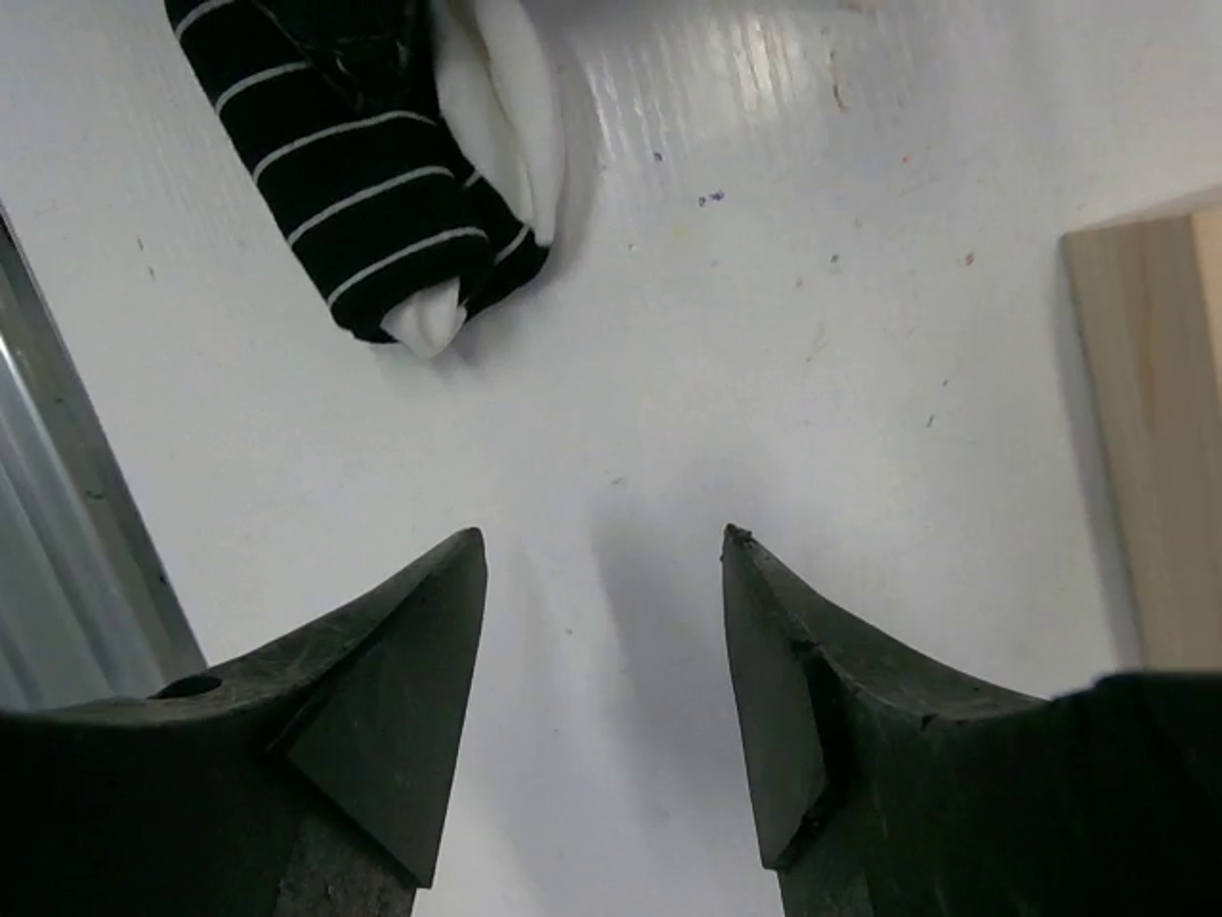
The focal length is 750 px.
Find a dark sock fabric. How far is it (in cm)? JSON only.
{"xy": [375, 211], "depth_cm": 16.0}
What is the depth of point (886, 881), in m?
0.062
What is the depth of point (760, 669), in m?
0.106
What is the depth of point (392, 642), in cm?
9.4
